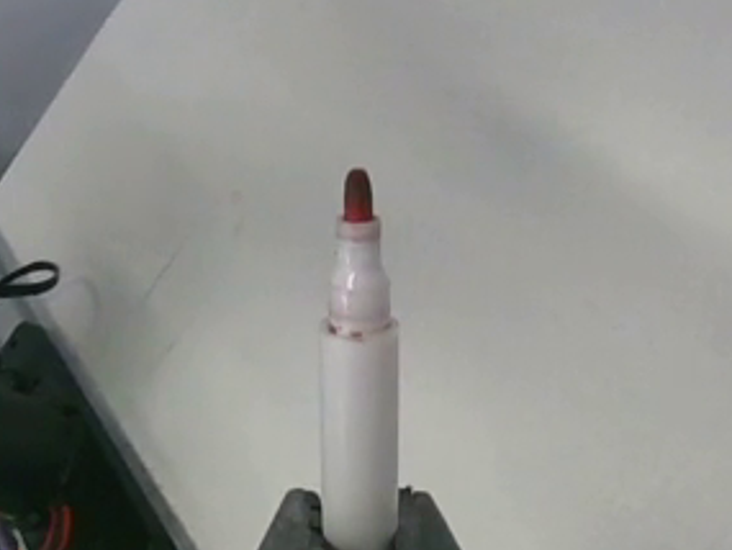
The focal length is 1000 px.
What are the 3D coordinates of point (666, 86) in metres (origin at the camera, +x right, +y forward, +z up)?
(0.109, 0.370, 0.067)

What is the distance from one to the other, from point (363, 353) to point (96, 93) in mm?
559

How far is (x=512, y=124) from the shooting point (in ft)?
1.342

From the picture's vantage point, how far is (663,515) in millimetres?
306

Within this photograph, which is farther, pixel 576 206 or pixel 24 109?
pixel 24 109

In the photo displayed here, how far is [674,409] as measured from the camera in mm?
318

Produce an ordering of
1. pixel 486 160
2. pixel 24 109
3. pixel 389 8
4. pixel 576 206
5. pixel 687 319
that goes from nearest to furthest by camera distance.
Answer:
pixel 687 319 < pixel 576 206 < pixel 486 160 < pixel 389 8 < pixel 24 109

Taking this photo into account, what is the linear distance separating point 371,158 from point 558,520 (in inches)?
7.61

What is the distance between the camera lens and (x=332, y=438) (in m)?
0.116

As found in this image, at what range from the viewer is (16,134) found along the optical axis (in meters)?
0.749

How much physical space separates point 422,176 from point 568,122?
6.8 centimetres

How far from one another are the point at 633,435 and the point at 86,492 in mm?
279

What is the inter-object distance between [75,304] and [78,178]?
0.088 meters

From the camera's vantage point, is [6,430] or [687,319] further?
[6,430]

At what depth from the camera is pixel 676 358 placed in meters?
0.325

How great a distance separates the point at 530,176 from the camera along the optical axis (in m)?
0.393

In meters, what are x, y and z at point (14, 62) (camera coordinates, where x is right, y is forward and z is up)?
(-0.247, 0.724, 0.147)

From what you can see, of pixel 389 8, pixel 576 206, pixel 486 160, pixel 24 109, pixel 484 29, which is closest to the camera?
pixel 576 206

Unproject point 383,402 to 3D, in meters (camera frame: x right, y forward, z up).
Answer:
(0.002, 0.115, -0.015)

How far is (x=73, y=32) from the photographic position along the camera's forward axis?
0.734 meters

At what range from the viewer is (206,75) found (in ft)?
1.845

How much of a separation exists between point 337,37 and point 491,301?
183mm
